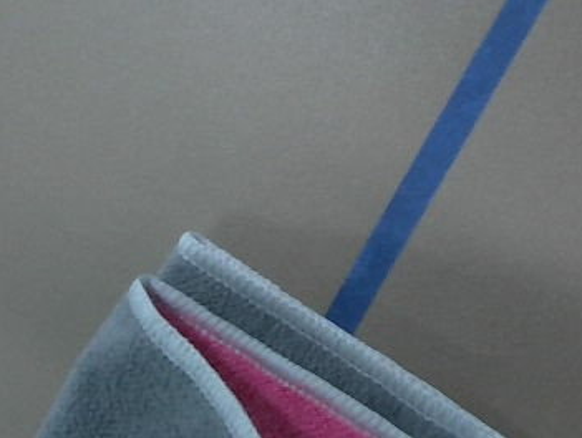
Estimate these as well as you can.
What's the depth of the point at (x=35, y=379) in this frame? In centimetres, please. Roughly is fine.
26 centimetres.
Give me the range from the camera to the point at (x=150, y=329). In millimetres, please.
207 millimetres.
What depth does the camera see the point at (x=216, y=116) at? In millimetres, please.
243 millimetres.
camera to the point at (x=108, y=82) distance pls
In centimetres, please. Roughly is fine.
26 centimetres.
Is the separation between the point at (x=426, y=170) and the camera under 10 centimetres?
No.
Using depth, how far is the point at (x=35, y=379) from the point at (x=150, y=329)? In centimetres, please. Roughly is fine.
7 centimetres.
